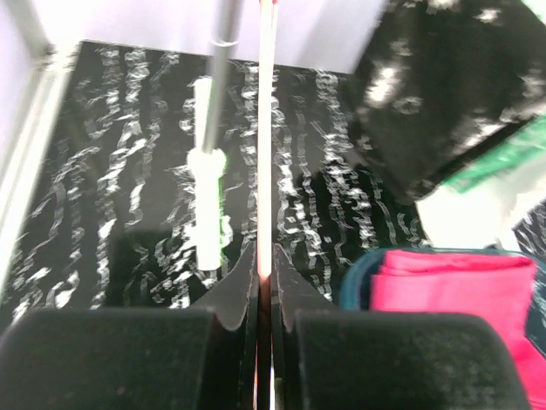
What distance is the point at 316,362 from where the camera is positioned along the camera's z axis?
0.103 ft

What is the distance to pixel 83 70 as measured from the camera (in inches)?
24.80

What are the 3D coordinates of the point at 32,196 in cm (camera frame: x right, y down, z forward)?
(-35.9, -1.2, 50.1)

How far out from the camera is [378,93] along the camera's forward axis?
48.5 centimetres

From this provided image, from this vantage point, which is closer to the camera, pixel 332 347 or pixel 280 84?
pixel 332 347

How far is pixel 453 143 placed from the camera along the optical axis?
1.349 ft

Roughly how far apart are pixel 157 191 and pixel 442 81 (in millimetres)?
433

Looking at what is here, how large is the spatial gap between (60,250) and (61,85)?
32.0 cm

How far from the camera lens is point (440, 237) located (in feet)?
1.988

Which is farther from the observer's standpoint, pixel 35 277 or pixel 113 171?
pixel 113 171

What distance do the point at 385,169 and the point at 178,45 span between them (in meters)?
0.486

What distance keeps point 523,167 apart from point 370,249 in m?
0.256

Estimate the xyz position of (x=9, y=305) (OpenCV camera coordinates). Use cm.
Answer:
(-33.9, 12.9, 43.0)

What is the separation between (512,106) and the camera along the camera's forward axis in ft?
1.152

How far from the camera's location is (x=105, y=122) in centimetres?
58.7

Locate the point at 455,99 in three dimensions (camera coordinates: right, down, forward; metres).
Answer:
(0.215, -0.125, 0.398)

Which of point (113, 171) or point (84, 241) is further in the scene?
point (113, 171)

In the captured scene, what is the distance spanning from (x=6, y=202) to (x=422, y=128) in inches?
23.41

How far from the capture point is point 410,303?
0.447 meters

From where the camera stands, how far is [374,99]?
491 mm

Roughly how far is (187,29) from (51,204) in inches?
16.16

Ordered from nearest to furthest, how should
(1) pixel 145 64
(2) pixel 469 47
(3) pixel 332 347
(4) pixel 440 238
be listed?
(3) pixel 332 347 → (2) pixel 469 47 → (4) pixel 440 238 → (1) pixel 145 64

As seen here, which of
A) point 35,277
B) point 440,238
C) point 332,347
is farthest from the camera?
point 440,238
